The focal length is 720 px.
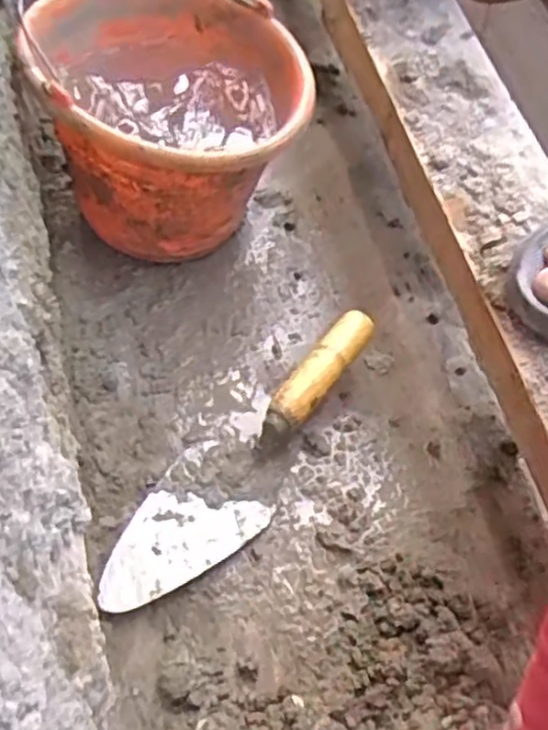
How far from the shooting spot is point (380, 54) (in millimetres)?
667

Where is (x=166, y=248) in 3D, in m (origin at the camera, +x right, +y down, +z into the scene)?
(-0.100, -0.106, 0.687)

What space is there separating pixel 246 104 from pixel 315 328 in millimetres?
209

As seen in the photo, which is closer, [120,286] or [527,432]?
[527,432]

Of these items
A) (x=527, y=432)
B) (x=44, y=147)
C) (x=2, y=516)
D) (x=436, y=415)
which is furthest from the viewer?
(x=44, y=147)

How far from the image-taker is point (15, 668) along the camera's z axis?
0.822ft

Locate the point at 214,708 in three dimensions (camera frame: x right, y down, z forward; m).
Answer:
(-0.042, 0.241, 0.481)

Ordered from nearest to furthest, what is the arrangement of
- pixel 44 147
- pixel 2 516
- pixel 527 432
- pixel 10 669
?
pixel 10 669, pixel 2 516, pixel 527 432, pixel 44 147

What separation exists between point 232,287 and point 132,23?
0.26 meters

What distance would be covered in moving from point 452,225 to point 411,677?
33.7 cm

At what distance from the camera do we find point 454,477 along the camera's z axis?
624mm

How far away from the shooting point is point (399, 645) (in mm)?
518

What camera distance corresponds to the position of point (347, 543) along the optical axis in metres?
0.57

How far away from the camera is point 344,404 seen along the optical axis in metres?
0.65

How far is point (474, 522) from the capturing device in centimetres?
60.1

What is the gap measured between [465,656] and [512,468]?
0.610 ft

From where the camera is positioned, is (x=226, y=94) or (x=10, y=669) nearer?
(x=10, y=669)

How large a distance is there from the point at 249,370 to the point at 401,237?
229 mm

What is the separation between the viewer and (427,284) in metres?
0.74

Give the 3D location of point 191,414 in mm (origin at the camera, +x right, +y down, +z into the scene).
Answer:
(-72, 44, 629)

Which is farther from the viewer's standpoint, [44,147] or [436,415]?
[44,147]

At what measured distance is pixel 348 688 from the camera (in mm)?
505
